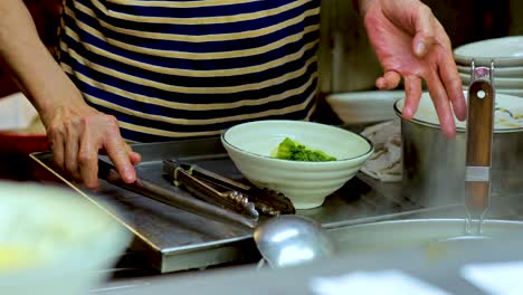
Which is bigger in real life, the metal tray at [208, 235] or the white ceramic bowl at [296, 172]?
the metal tray

Camera distance of the white ceramic bowl at [296, 172]? Round it.
about 1.8 m

Need depth of the metal ladle at [266, 234] from the camera. Round it.
about 1.6 m

Depth to the green vegetable in foreground bowl at [300, 152], please. Round it.
about 1.9 m

